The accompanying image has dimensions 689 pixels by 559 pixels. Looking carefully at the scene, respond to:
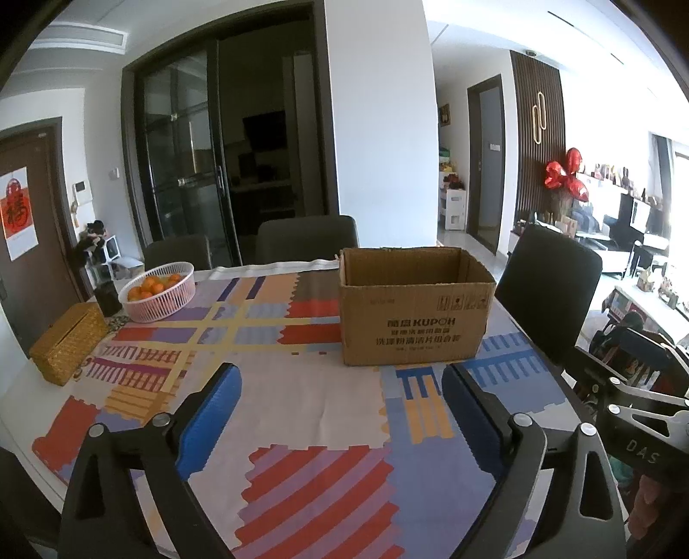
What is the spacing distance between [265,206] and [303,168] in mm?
429

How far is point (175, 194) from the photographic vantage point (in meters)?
1.550

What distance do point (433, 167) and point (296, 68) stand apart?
3.525 feet

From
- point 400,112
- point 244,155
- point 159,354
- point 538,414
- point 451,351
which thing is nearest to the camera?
point 538,414

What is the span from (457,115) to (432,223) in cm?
282.5

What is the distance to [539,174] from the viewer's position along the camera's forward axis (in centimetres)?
186.9

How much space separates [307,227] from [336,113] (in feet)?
2.643

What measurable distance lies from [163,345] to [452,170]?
4.180 metres

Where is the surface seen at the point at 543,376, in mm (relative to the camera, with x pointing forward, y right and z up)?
(340, 348, -144)

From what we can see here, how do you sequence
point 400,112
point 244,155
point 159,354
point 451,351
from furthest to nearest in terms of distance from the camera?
1. point 244,155
2. point 400,112
3. point 159,354
4. point 451,351

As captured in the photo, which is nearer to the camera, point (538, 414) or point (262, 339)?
point (538, 414)

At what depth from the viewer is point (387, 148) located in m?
1.307

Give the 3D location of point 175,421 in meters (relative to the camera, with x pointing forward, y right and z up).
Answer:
(0.067, -0.055, -0.043)

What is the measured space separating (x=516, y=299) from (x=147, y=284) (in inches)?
46.75

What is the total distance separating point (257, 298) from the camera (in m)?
0.646

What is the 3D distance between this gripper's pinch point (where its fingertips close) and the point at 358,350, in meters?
0.278

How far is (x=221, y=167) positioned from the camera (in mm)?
1451

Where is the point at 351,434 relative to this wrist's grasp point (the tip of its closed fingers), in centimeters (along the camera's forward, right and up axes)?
(17.9, 1.3, -15.1)

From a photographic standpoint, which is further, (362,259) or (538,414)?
(362,259)

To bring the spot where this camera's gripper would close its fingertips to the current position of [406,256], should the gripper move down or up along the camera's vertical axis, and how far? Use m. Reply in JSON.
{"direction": "up", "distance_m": 0.100}

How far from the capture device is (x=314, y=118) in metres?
1.330

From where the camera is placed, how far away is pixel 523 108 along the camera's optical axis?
1.560 metres

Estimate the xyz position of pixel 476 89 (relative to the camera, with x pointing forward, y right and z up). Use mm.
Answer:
(2303, 1740, 2603)

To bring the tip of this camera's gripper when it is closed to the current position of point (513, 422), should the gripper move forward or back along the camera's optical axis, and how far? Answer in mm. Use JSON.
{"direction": "back", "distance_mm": 66}

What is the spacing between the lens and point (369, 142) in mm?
1292

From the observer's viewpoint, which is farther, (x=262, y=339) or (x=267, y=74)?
(x=267, y=74)

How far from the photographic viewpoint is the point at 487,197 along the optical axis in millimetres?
3054
